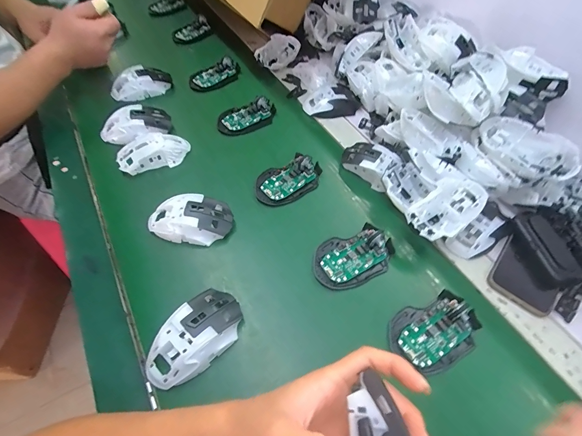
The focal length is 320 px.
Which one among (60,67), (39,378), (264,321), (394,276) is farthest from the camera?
(39,378)

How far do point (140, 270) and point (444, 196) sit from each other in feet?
1.57

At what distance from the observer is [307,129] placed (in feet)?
2.08

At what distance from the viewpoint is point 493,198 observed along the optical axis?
19.19 inches

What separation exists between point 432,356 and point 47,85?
0.79 m

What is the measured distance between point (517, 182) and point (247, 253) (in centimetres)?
39.3

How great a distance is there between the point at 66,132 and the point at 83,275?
0.30 m

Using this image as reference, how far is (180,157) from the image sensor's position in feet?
1.73

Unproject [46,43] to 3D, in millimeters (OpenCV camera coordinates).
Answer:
(-383, -274, 503)

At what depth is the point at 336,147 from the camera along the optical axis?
2.159 ft

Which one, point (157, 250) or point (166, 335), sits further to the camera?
point (157, 250)

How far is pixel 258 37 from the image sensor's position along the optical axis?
29.64 inches

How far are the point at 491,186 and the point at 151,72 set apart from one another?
63.7cm

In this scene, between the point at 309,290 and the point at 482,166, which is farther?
the point at 482,166

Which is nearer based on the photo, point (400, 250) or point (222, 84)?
point (400, 250)

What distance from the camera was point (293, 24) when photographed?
0.74 metres

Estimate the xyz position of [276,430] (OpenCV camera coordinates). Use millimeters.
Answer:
(-9, 127, 192)

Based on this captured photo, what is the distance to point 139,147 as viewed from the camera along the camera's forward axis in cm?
51.4

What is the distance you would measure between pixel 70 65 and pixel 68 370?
1.00 metres

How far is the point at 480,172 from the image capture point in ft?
1.55

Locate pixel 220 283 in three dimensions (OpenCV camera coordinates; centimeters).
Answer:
(-9.0, 8.4, 41.0)

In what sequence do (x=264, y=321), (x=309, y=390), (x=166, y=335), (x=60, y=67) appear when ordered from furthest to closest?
(x=60, y=67) → (x=264, y=321) → (x=166, y=335) → (x=309, y=390)

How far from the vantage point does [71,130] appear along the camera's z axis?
1.874ft
